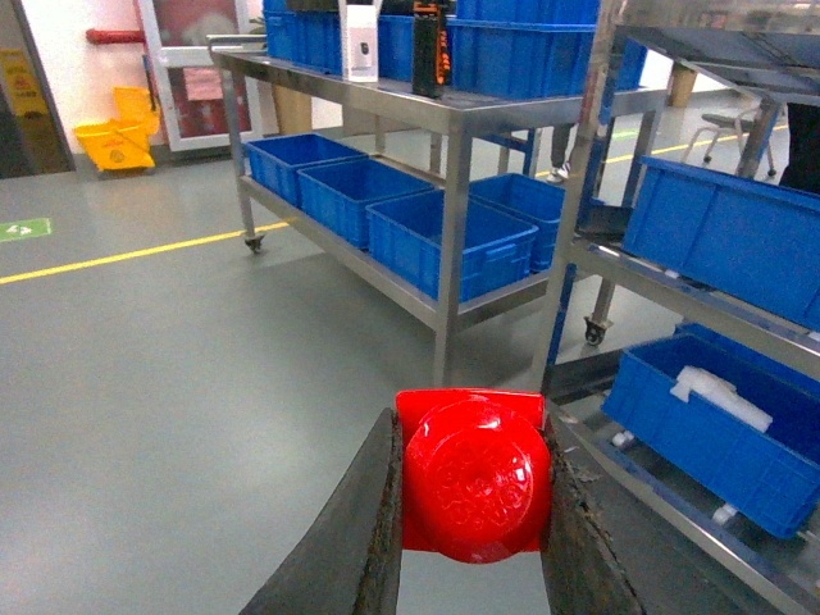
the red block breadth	2.4 cm
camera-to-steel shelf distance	96.4 cm
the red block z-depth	8.4 cm
